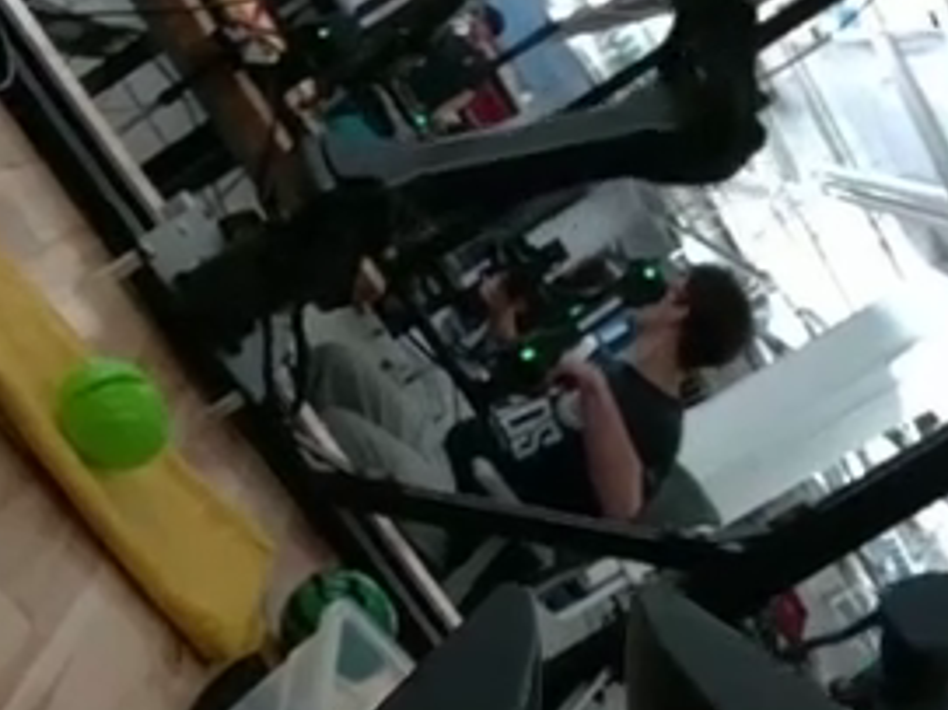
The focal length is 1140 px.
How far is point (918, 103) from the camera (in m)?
4.603
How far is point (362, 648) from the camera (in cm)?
46.2
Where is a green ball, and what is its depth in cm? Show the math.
Location: (113, 417)
Edges: (70, 373), (154, 457)
Apparent size = √((154 − 70)² + (457 − 373)²) = 119 px
Actual size ≈ 5.2 cm
Depth = focal length × actual size ÷ apparent size = 1140 × 5.2 ÷ 119 = 49.8 cm
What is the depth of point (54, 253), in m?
0.626
